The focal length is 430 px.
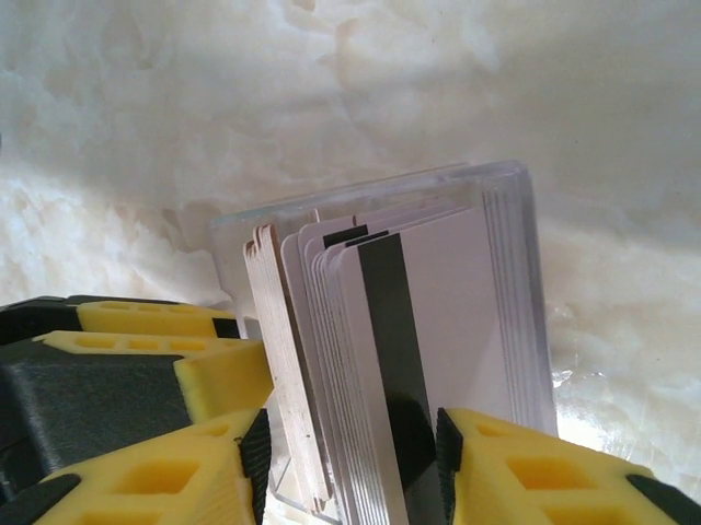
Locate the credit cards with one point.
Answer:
[438,317]

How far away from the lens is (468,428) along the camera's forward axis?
7.9 centimetres

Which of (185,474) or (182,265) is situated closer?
(185,474)

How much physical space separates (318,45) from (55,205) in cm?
19.5

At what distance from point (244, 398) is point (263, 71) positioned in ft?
0.404

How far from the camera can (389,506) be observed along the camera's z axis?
3.92 inches

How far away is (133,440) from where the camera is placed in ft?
0.344

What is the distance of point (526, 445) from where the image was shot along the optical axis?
72 millimetres

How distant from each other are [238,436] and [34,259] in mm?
276

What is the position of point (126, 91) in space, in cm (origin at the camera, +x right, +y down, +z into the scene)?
(-10.7, -8.4, 20.5)

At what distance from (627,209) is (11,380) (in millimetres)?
164

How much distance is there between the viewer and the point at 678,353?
127 millimetres

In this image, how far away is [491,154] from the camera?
138 mm

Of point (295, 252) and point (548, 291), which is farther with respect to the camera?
point (548, 291)

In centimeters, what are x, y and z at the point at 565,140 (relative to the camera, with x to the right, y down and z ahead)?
(6.4, -3.8, 12.7)

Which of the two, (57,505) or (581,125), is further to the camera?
(581,125)

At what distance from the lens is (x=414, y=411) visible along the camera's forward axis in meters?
0.101

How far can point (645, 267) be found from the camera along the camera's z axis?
126 mm
